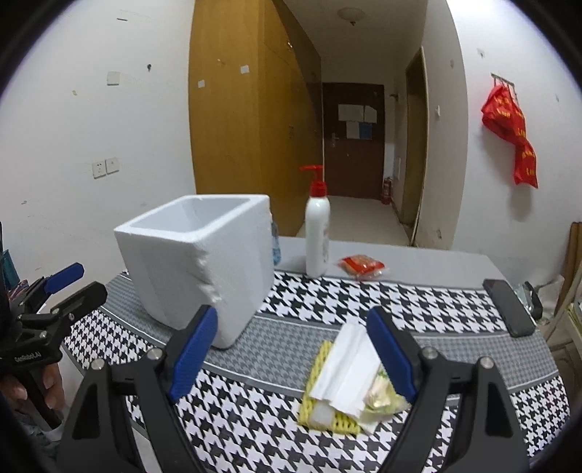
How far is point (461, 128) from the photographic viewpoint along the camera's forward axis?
89.3 cm

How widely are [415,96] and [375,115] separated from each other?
4.038 ft

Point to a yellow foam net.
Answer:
(344, 424)

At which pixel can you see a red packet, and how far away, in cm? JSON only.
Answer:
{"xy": [361, 267], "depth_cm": 40.2}

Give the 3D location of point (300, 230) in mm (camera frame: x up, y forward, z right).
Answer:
(202, 2567, 106)

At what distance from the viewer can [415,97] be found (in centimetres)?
187.6

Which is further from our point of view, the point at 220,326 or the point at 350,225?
the point at 350,225

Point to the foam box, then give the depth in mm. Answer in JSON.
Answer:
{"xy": [204, 262], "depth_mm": 209}

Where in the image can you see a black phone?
(509,307)

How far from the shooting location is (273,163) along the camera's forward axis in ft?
5.213

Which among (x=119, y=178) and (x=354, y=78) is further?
(x=354, y=78)

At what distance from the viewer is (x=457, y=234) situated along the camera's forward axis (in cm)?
109.6

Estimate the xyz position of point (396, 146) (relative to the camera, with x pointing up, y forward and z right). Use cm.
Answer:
(157.5, 295.2, 163.7)

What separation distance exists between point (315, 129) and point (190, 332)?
10.742ft

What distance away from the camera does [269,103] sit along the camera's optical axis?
1363 millimetres

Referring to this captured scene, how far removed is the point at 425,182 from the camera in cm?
171.2

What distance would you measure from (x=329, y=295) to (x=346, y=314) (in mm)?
50

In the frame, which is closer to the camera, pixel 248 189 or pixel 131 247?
pixel 131 247

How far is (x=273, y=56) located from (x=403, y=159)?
2.104m

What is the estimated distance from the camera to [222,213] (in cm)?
36.0

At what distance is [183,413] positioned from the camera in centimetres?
17.8
